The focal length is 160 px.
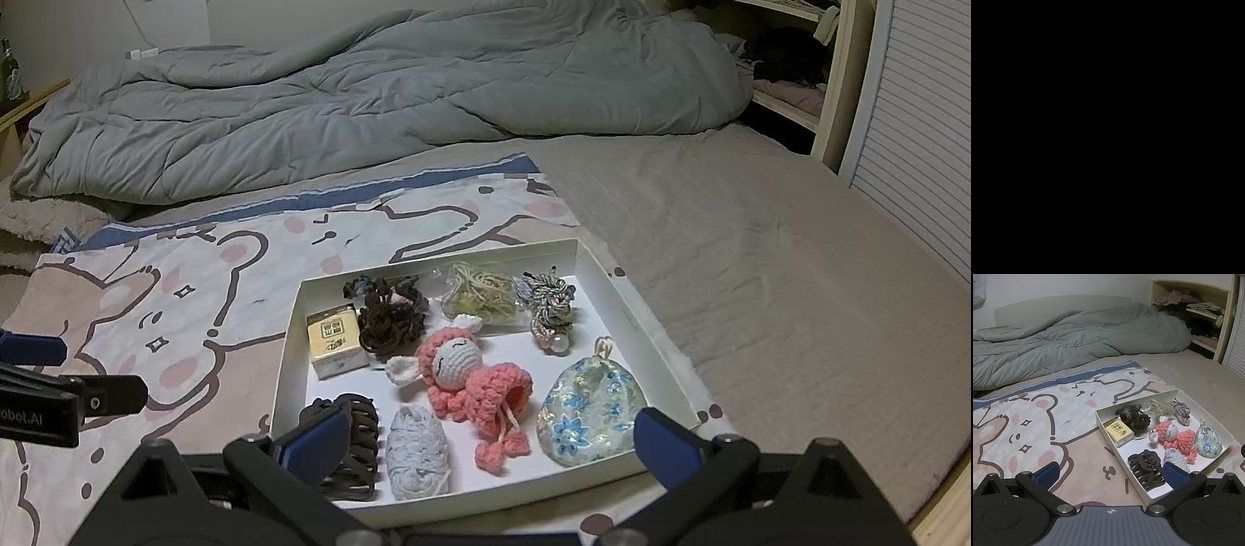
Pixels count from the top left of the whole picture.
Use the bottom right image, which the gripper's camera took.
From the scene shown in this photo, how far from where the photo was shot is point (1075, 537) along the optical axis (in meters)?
0.039

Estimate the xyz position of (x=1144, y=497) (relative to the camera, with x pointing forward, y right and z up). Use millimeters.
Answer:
(260, 68, -165)

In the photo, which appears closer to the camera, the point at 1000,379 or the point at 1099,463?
the point at 1099,463

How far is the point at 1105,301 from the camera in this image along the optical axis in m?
1.102

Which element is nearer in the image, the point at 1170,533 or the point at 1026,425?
the point at 1170,533

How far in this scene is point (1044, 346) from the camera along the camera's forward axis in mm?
742

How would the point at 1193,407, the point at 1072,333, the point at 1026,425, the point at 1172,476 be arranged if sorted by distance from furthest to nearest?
1. the point at 1072,333
2. the point at 1193,407
3. the point at 1026,425
4. the point at 1172,476

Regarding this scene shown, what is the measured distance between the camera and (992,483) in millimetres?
68

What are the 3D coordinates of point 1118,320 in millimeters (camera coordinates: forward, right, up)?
(1015, 68, 657)

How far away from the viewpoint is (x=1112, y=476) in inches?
12.56

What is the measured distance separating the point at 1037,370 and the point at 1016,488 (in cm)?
71.2

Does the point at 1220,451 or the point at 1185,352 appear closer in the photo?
the point at 1220,451

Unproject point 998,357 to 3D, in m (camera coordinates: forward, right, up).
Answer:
(0.606, -0.550, 0.280)

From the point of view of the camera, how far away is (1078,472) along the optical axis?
0.319m

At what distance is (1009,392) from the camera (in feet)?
1.925

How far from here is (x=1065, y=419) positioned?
1.482ft

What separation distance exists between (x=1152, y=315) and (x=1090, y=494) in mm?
1337

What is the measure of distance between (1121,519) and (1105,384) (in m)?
0.568

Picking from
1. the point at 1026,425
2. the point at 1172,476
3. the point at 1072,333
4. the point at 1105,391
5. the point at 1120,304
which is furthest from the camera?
the point at 1120,304

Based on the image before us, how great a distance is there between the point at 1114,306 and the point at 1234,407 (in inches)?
41.16

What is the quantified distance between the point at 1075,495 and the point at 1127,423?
22.3 cm

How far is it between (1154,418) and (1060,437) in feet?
0.884

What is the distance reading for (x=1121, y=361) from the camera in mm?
816
